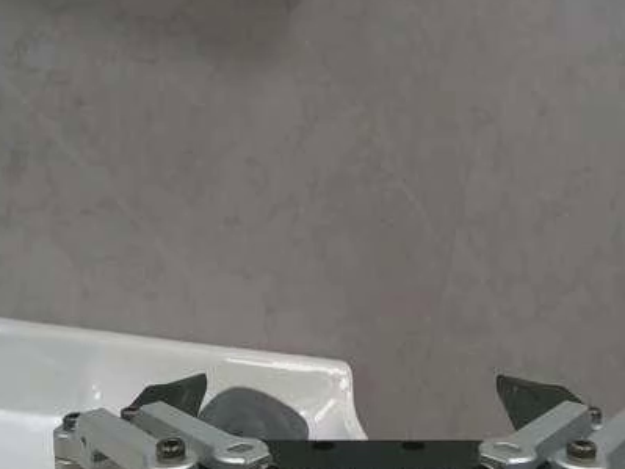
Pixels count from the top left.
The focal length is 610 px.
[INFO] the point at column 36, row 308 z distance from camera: 20.0in.
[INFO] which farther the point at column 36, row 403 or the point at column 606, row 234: The point at column 606, row 234.
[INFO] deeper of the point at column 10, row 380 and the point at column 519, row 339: The point at column 519, row 339.
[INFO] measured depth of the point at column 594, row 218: 23.5in.
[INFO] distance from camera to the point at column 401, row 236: 22.1in.
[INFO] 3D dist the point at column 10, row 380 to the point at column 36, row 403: 1.1in.
